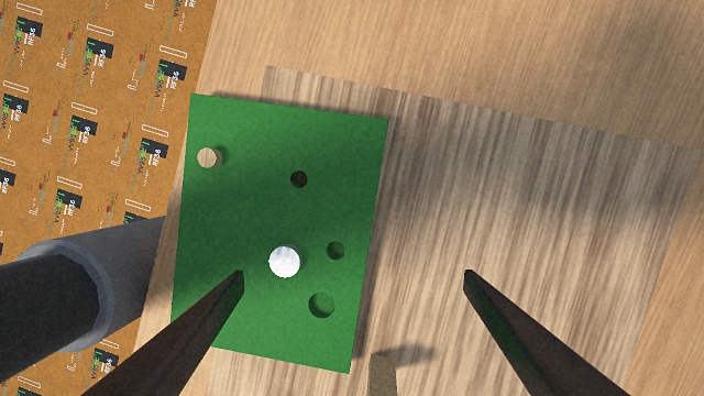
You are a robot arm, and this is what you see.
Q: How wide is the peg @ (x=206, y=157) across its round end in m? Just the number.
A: 0.013
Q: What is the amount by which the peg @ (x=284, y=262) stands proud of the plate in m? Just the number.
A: 0.007
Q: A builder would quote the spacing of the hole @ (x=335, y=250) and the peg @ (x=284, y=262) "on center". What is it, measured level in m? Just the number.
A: 0.035
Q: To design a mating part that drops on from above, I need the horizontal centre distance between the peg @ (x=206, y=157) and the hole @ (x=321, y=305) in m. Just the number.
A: 0.128
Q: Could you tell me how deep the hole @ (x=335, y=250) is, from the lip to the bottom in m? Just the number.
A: 0.008
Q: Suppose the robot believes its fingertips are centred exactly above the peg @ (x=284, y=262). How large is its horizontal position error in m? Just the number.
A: 0.056
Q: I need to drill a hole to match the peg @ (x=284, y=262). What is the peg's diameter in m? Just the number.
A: 0.022
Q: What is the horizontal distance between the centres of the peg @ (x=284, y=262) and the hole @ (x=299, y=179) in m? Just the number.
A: 0.057
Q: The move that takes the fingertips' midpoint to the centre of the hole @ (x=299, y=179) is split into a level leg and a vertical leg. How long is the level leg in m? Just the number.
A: 0.060
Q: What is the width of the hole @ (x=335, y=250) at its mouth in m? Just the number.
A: 0.013
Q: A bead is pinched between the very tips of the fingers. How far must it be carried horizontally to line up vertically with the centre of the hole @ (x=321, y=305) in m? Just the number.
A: 0.057
